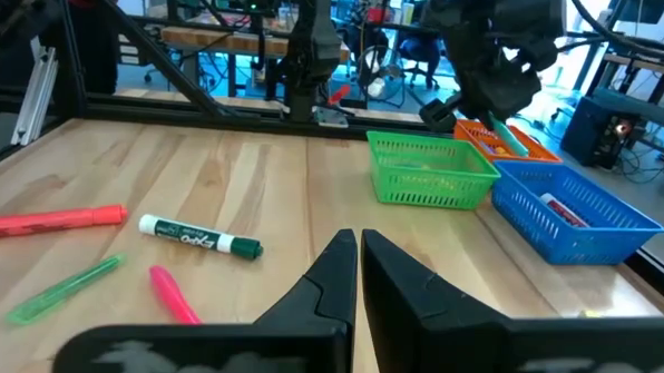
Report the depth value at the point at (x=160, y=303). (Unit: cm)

28 cm.

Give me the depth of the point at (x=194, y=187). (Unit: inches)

17 in.

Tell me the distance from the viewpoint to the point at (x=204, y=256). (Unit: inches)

13 in.

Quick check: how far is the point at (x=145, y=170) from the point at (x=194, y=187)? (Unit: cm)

8 cm.

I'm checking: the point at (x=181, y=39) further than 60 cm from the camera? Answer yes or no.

Yes.

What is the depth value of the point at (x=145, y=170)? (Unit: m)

0.45 m.

